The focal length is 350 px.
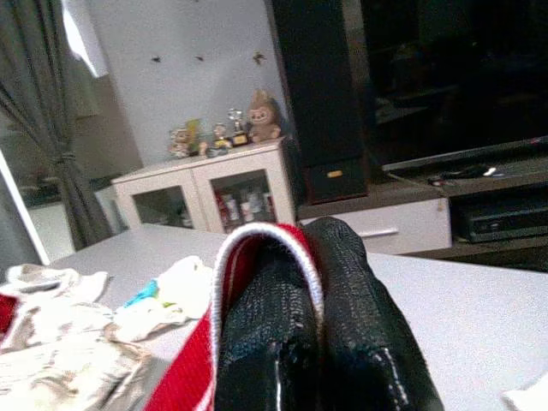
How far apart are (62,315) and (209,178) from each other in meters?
0.788

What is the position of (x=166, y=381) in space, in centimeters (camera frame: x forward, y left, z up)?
(8.9, 2.8, -4.7)

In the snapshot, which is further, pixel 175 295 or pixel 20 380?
pixel 175 295

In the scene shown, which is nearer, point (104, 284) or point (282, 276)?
point (282, 276)

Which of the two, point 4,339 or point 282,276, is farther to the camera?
point 4,339

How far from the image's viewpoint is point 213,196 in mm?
1357

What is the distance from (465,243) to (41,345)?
125.2 centimetres

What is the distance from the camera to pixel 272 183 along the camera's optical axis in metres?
1.297

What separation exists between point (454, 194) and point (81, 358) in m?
1.163

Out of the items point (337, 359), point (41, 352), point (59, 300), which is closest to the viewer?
point (337, 359)

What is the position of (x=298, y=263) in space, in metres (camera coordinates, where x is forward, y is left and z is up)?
(0.067, -0.005, -0.012)

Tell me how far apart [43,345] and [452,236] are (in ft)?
4.096

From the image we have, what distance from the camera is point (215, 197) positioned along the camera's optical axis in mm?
1374

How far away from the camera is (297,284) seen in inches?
2.52

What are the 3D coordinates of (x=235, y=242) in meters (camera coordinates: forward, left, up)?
(0.070, 0.008, -0.009)

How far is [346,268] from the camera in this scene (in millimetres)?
67

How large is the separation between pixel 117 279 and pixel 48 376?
43.9 cm

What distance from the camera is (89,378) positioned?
1.311 feet

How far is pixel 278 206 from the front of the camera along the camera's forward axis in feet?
4.315

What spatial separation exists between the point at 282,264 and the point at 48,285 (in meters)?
0.957

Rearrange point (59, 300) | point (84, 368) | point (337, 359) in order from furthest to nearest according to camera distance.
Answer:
point (59, 300) → point (84, 368) → point (337, 359)

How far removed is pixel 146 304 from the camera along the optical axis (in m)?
0.635

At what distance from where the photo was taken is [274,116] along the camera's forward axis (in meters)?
1.482
